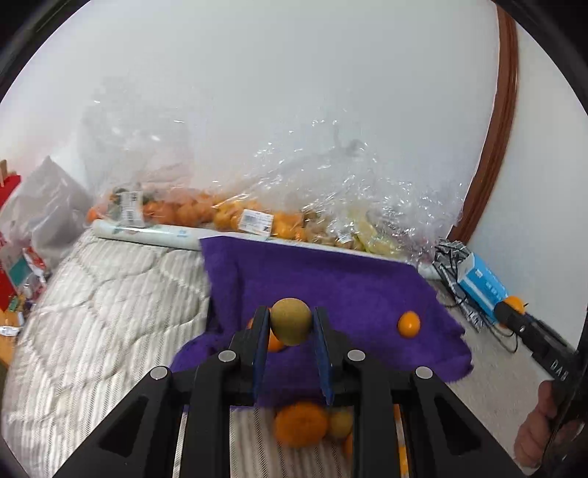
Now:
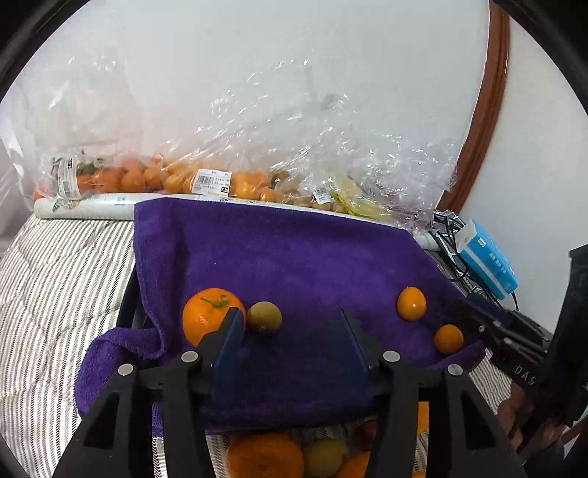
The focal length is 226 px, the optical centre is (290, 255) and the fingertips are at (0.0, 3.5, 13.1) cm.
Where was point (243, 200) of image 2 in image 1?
[283, 240]
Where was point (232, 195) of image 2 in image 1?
[273, 233]
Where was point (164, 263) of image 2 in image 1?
[228, 287]
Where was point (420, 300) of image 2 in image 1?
[415, 321]
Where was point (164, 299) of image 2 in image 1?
[231, 314]
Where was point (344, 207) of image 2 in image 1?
[362, 245]
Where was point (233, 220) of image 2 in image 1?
[277, 257]
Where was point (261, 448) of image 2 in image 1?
[302, 410]
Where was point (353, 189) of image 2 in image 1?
[370, 231]
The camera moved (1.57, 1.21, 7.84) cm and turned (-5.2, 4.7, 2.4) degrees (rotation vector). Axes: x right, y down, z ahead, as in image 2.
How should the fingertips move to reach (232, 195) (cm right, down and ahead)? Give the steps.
Match in image 1: (273, 233)
Lens distortion: too large to triangulate
Depth by eye ≈ 27.9 cm
Right of the camera ≈ -7.5 cm
Down from the camera ≈ -7.8 cm
From the fingertips = (right, down, depth) - fingertips = (-7.5, -7.8, 27.9) - (0.0, 3.5, 13.1) = (-7.5, -11.3, 14.8) cm
Between the fingers? no
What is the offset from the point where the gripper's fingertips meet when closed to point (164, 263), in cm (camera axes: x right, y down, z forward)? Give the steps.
Match in image 1: (228, 287)
Lens distortion: too large to triangulate
Depth by eye ≈ 15.9 cm
Right of the camera ≈ -10.0 cm
Down from the camera ≈ 0.6 cm
From the fingertips = (right, down, depth) - fingertips = (-10.0, 0.6, 15.9) - (0.0, 3.5, 13.1) = (-10.0, -2.9, 2.8) cm
Between the fingers? no
